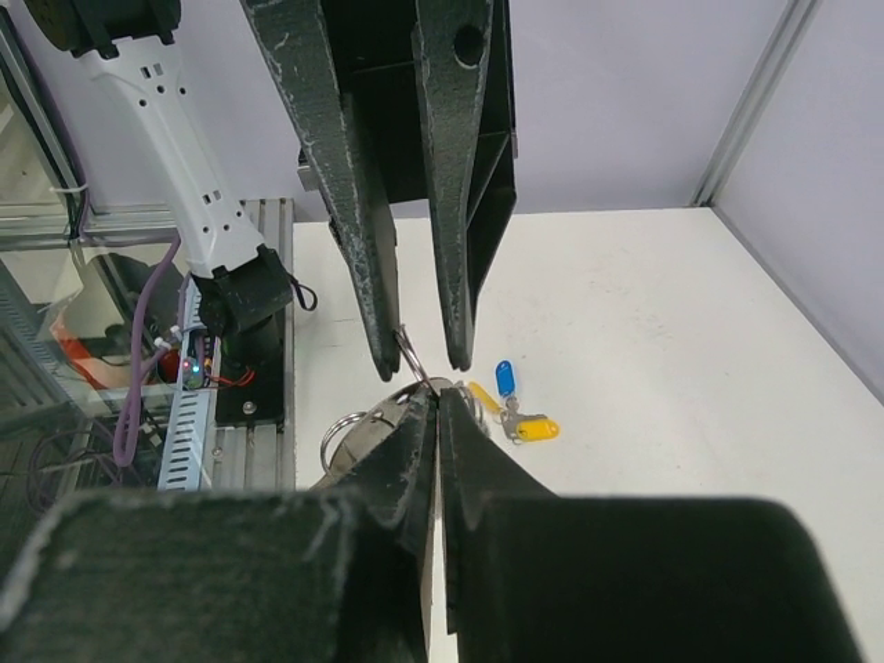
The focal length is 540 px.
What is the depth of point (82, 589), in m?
0.030
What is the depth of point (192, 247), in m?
0.486
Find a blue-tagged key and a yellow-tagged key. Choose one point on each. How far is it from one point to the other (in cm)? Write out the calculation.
Blue-tagged key: at (504, 373), depth ≈ 62.0 cm
Yellow-tagged key: at (532, 428), depth ≈ 57.9 cm
Offset in the image plane ≈ 6.2 cm
Depth offset = 62.0 − 57.9 = 4.1 cm
Total distance = √(offset in the image plane² + depth offset²) = √(6.2² + 4.1²) = 7.4 cm
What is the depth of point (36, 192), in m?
0.776
